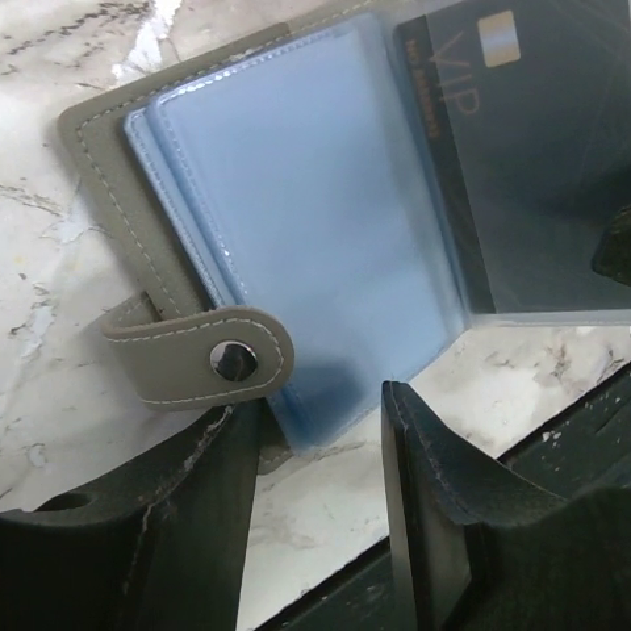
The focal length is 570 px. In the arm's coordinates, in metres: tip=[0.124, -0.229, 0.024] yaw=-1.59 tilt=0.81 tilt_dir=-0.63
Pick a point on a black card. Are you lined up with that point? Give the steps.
Black card: at (521, 66)
Spot straight below the gripper: (318, 391)
Gap right in the image: about 0.038 m
Gap up in the image: about 0.080 m
Image right, in the arm's axes = (cos(yaw), sin(yaw)) = (cos(-1.59), sin(-1.59)) = (-0.019, -1.000)
Image up, in the arm's axes = (-sin(yaw), cos(yaw)) = (1.000, -0.019)
Move = gap right * image right + gap up * image up = 0.038 * (-0.019, -1.000) + 0.080 * (1.000, -0.019) = (0.079, -0.040) m
Goal = tip + move = (0.124, -0.229) + (0.079, -0.040) = (0.203, -0.269) m
Distance to move = sqrt(0.079^2 + (-0.040)^2) = 0.089 m
Lined up (within 0.02 m)? 0.089 >= 0.02, so no
